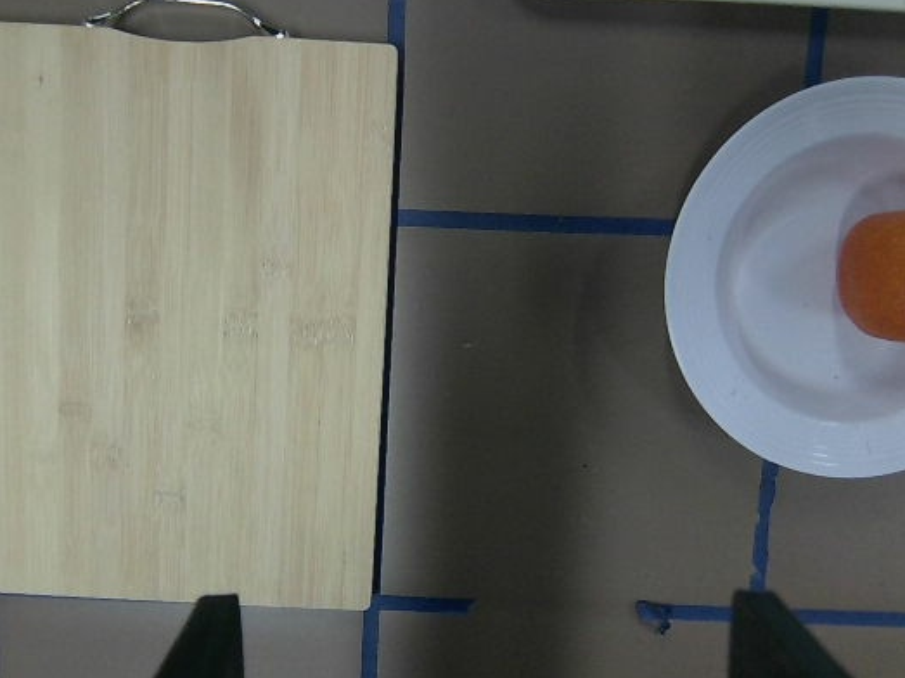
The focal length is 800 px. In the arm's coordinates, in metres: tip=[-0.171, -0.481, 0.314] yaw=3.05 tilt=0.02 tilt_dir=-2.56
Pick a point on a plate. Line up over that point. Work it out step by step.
Plate: at (824, 400)
Where the gripper would land: (433, 368)
Gap right in the image ≈ 0.228 m
Gap up in the image ≈ -0.021 m
Image right, in the arm's axes = (cos(yaw), sin(yaw)) = (cos(3.05), sin(3.05)) = (-0.996, 0.091)
Image up, in the arm's axes = (-sin(yaw), cos(yaw)) = (-0.091, -0.996)
Move = gap right × image right + gap up × image up = 0.228 × (-0.996, 0.091) + (-0.021) × (-0.091, -0.996) = (-0.225, 0.042) m
New position = tip + move = (-0.171, -0.481) + (-0.225, 0.042) = (-0.396, -0.439) m
Distance to move = √((-0.225)² + 0.042²) = 0.229 m
Lined up before the move (within 0.02 m)? 0.229 ≥ 0.02, so no
